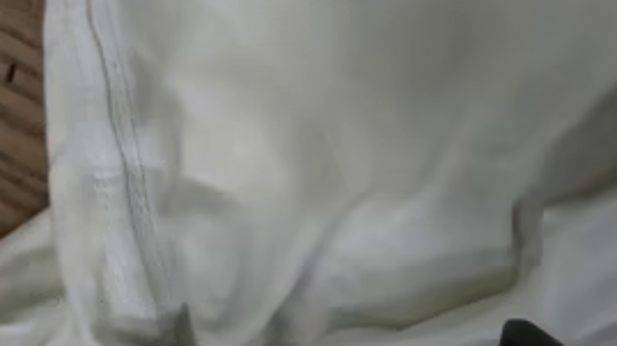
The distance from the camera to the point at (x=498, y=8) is 15.1 cm.
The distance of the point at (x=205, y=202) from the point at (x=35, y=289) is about 4.7 cm.
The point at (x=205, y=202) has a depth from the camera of 16.2 cm.
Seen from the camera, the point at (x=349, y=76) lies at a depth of 15.6 cm.
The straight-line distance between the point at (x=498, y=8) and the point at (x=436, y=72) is 1.8 cm.
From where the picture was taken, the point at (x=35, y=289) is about 17.2 cm away.
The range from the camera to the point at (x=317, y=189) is 16.5 cm.
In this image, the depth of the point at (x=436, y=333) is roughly 17.6 cm.
